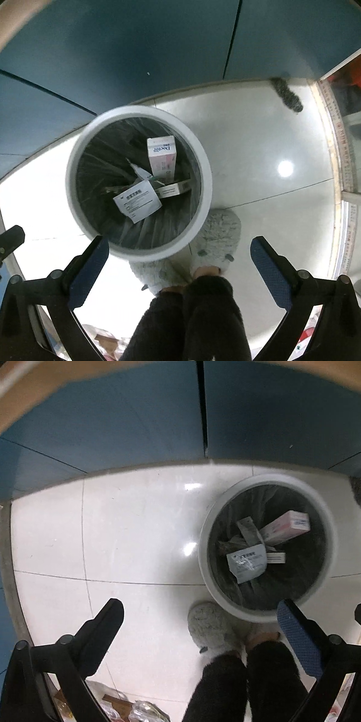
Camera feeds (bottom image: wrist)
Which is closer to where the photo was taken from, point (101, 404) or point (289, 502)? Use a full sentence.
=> Measured from the camera, the closer of point (101, 404) and point (289, 502) is point (101, 404).
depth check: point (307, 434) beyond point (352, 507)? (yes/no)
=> no
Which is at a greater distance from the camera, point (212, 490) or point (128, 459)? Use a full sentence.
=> Comparing how far point (212, 490) and point (128, 459) are from the camera, the farther is point (212, 490).
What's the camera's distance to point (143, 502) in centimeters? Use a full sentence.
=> From the viewpoint of this photo, point (143, 502) is 52.8 cm away.
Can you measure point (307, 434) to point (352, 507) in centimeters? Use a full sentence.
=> Measured point to point, point (307, 434) and point (352, 507) are 43.5 cm apart.
